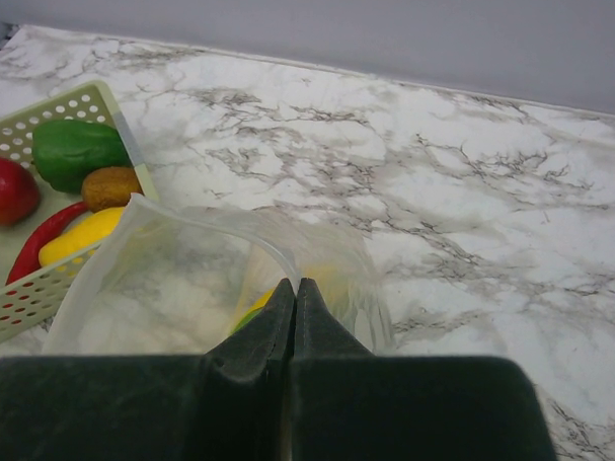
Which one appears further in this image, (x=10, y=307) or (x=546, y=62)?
(x=546, y=62)

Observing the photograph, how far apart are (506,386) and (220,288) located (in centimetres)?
39.0

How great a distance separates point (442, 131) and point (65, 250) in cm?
42.9

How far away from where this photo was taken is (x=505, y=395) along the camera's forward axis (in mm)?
31

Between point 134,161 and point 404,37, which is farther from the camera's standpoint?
point 404,37

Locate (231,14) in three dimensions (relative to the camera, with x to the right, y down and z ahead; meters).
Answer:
(-0.101, -0.286, 0.530)

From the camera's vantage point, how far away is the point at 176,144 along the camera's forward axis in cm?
50.2

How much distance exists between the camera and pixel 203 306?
1.303 feet

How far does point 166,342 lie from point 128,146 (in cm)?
19.6

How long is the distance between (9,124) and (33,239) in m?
0.128

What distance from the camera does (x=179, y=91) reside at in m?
0.545

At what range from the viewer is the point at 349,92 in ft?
1.700

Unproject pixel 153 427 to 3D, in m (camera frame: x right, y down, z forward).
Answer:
(-0.012, 0.015, 0.030)

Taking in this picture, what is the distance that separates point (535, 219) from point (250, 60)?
42.1 centimetres

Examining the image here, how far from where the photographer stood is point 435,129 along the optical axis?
0.479m

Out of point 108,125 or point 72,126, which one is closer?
point 72,126

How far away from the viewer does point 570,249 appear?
0.395m

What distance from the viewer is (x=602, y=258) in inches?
15.25

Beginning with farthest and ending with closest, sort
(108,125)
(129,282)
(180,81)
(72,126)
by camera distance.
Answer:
1. (180,81)
2. (108,125)
3. (72,126)
4. (129,282)

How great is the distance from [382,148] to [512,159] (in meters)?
0.149

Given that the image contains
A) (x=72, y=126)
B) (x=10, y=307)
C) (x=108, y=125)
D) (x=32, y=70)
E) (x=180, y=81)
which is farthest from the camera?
(x=32, y=70)

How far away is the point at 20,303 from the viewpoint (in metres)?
0.353

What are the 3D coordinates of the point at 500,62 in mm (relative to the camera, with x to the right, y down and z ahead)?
(230, -201, 469)
